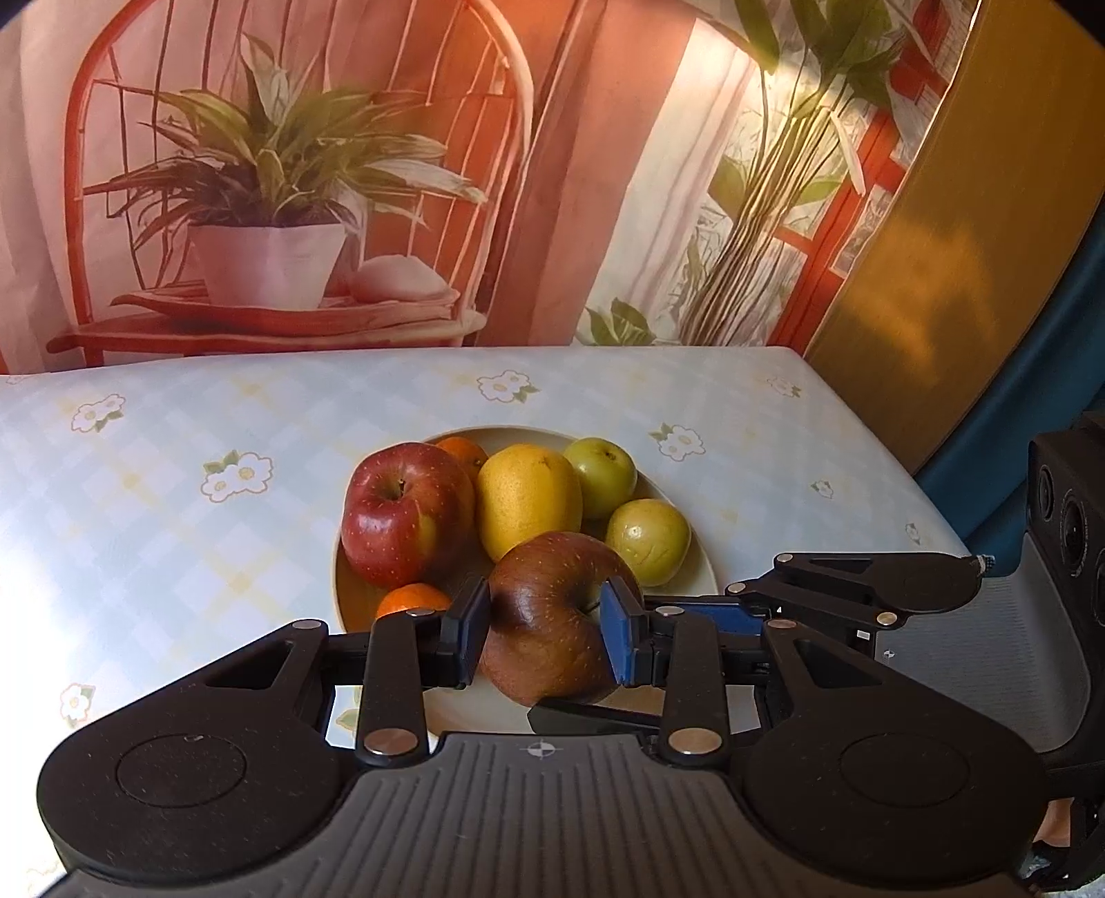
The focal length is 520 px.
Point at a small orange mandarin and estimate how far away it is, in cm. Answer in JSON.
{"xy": [427, 593], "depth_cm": 21.2}
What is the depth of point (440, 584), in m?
0.23
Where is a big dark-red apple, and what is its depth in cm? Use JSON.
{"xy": [543, 650], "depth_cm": 14.8}
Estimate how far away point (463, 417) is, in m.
0.35
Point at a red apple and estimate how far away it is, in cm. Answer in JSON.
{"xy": [408, 497], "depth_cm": 21.4}
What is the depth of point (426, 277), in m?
0.45
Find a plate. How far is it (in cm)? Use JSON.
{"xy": [477, 709], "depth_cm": 21.4}
